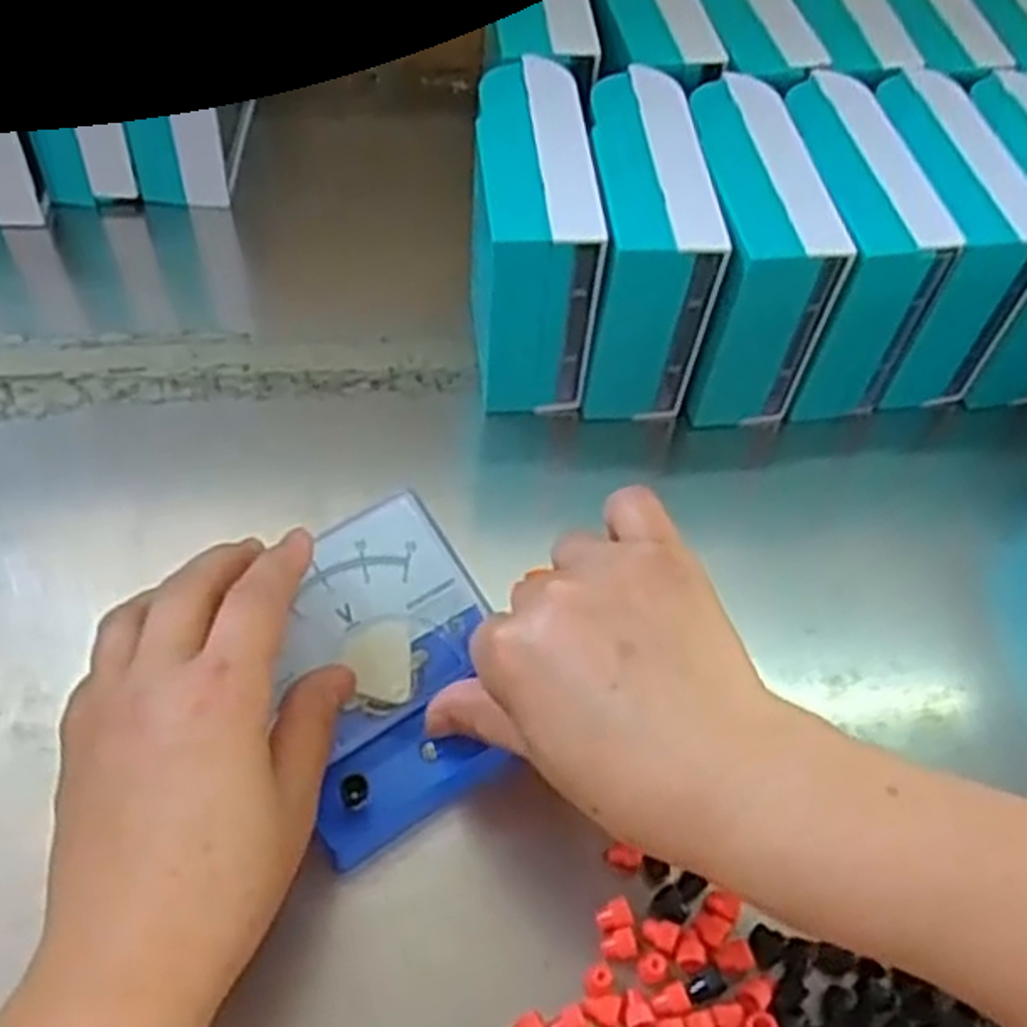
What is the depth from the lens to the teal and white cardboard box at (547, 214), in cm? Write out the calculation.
Opposite edges: (540, 56), (534, 411)
Real span across the line of sight ≈ 15.8 cm
Span in pixels = sqrt((540 - 534)^2 + (411 - 56)^2) = 355 px
Focal length ≈ 1070 px
Distance = focal length * real span / span in pixels = 1070 * 15.8 / 355 = 47.6 cm
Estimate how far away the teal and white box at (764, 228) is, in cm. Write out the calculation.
Opposite edges: (762, 80), (755, 425)
Real span across the line of sight ≈ 15.4 cm
Span in pixels = sqrt((762 - 755)^2 + (425 - 80)^2) = 345 px
Distance = focal length * real span / span in pixels = 1070 * 15.4 / 345 = 47.8 cm
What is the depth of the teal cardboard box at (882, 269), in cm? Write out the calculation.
Opposite edges: (837, 72), (839, 418)
Real span across the line of sight ≈ 15.7 cm
Span in pixels = sqrt((839 - 837)^2 + (418 - 72)^2) = 346 px
Distance = focal length * real span / span in pixels = 1070 * 15.7 / 346 = 48.6 cm
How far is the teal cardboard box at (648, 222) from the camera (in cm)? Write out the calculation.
Opposite edges: (665, 73), (654, 419)
Real span across the line of sight ≈ 15.4 cm
Span in pixels = sqrt((665 - 654)^2 + (419 - 73)^2) = 346 px
Distance = focal length * real span / span in pixels = 1070 * 15.4 / 346 = 47.6 cm
